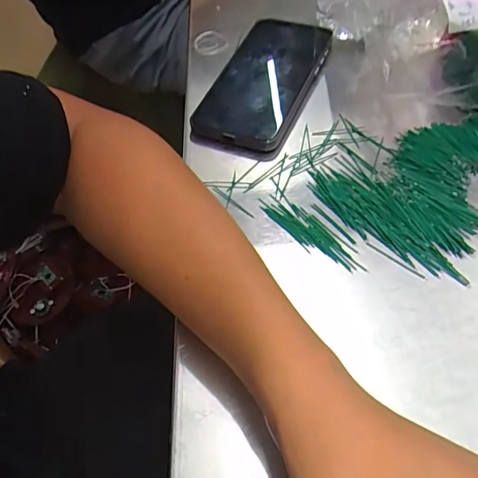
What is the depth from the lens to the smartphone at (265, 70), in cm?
40.9
